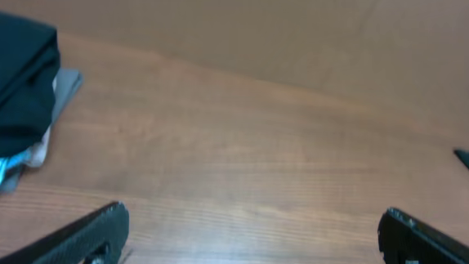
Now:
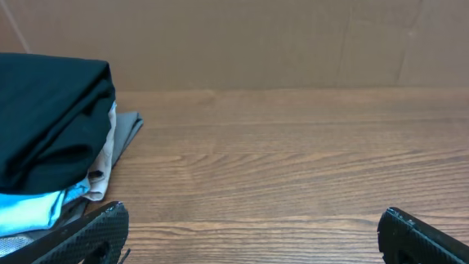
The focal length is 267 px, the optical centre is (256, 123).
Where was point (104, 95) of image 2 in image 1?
[49, 63]
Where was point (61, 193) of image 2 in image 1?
[4, 161]
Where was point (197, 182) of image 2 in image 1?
[131, 158]
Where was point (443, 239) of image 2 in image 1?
on the gripper
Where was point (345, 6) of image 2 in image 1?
[298, 17]
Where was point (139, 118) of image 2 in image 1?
[80, 76]
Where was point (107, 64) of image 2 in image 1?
[55, 31]
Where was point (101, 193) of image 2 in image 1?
[41, 160]
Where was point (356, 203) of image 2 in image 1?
[253, 197]
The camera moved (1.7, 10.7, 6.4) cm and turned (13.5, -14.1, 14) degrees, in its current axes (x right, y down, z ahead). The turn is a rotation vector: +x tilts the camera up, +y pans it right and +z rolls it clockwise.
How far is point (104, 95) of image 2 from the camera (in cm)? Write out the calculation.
In image 1: (49, 63)
Lens distortion: small
Without the rotation = (49, 63) rotated by (-13.5, 14.1, -14) degrees = (139, 167)
Parallax in y = 167 - 95 = 72 px
Pixels from centre = 167 - 123 = 44 px
Depth = (focal length * move down - pixels from centre * move ahead) / parallax = (267 * 10.7 - 44 * 6.4) / 72 = (2856.9 - 281.6) / 72 = 2575.3 / 72 = 35.8 cm
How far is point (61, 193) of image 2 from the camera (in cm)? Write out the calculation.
In image 1: (4, 161)
Lens distortion: small
Without the rotation = (4, 161) rotated by (-13.5, 14.1, -14) degrees = (113, 264)
Parallax in y = 264 - 193 = 71 px
Pixels from centre = 264 - 123 = 141 px
Depth = (focal length * move down - pixels from centre * move ahead) / parallax = (267 * 10.7 - 141 * 6.4) / 71 = (2856.9 - 902.4) / 71 = 1954.5 / 71 = 27.5 cm
